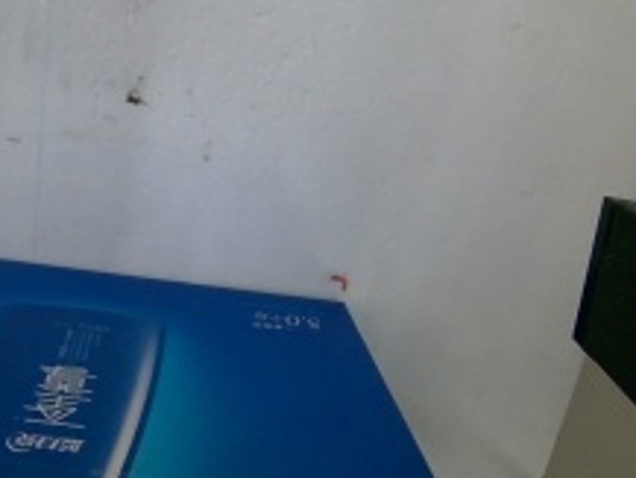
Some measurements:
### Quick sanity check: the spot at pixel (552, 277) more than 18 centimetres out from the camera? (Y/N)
Y

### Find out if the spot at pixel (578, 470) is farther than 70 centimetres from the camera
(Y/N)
N

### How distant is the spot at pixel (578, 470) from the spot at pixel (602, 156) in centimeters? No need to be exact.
approximately 21 centimetres

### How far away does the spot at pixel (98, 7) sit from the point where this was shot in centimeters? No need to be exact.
approximately 26 centimetres

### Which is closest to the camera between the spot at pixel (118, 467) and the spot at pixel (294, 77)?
the spot at pixel (118, 467)

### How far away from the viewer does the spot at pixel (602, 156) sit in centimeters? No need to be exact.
approximately 34 centimetres

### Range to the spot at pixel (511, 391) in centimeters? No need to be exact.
approximately 37 centimetres

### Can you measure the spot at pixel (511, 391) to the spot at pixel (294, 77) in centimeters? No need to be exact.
approximately 21 centimetres

